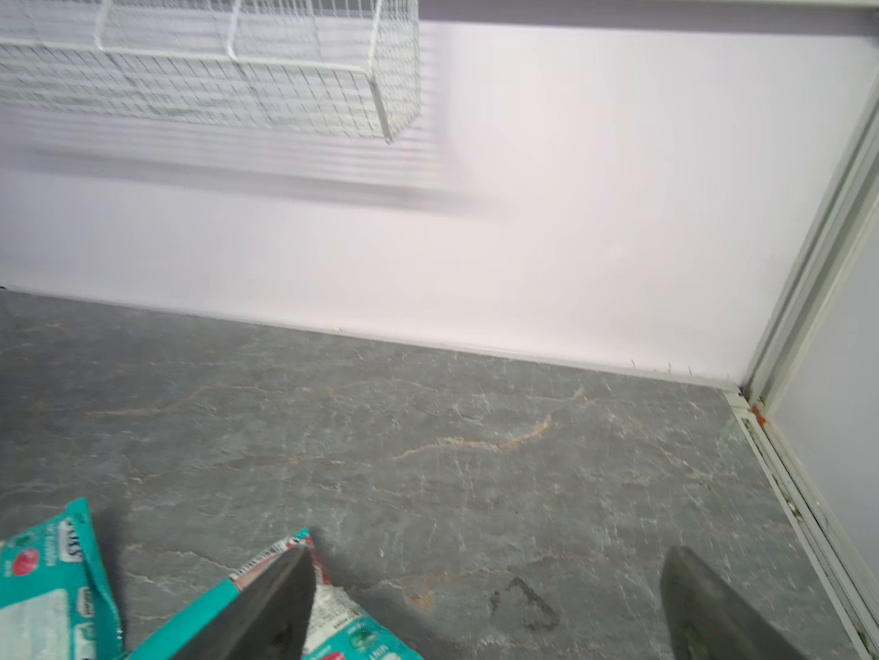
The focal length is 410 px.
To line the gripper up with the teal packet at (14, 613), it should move two hundred eighty-four millimetres left and one hundred sixty-three millimetres down.
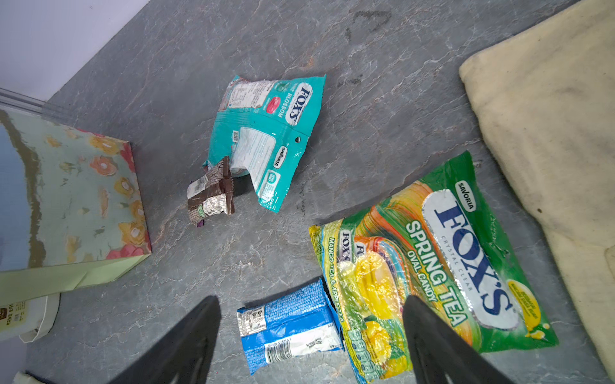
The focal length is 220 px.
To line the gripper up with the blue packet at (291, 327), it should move seventeen millimetres left and one hundred twenty-nine millimetres down.
